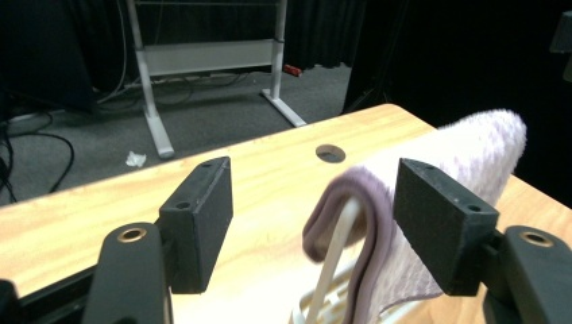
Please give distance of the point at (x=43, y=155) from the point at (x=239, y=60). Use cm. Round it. 106 cm
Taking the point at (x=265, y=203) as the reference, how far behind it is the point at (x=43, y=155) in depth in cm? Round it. Estimated 92 cm.
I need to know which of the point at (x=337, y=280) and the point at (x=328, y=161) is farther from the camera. The point at (x=328, y=161) sits farther back.
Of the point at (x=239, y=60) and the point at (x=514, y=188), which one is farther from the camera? That would be the point at (x=239, y=60).
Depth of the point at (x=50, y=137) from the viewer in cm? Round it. Depth: 141 cm.
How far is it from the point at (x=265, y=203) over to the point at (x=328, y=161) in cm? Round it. Roughly 14 cm.
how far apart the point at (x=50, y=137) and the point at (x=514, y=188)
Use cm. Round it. I get 179 cm.
